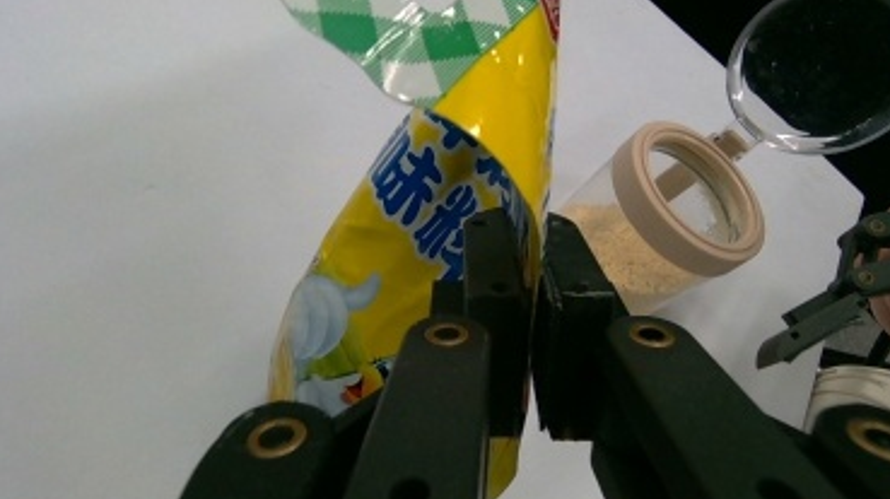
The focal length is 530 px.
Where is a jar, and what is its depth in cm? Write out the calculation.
Pixel: (664, 210)
Edge pixels: (627, 141), (719, 274)
Apparent span = sqrt((719 - 627)^2 + (274 - 141)^2) = 162 px
Physical span: about 7.3 cm
Depth = focal length * physical span / apparent span = 530 * 7.3 / 162 = 23.9 cm
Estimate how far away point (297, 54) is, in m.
0.31
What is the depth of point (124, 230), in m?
0.22
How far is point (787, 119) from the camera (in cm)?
25.7
